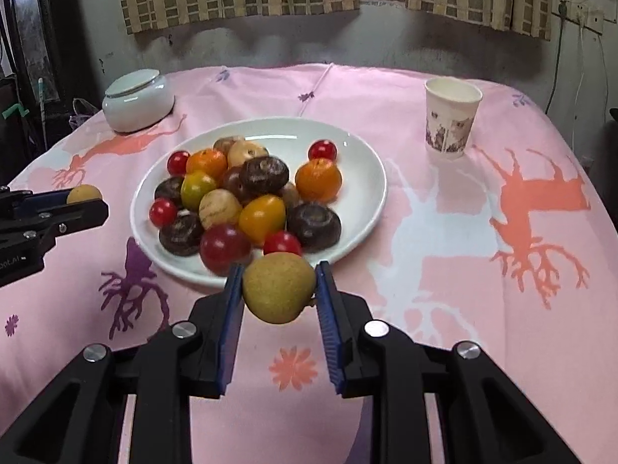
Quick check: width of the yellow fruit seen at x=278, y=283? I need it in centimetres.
around 2.6 cm
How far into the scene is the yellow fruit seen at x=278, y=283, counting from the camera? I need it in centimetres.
around 10.5 cm
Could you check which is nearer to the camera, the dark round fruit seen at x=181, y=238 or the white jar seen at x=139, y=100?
the dark round fruit
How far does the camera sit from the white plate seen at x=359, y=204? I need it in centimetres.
around 28.4 cm
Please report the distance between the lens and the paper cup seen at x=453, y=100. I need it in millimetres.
around 281 mm
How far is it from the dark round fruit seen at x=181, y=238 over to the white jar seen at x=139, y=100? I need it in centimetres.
around 33.0 cm
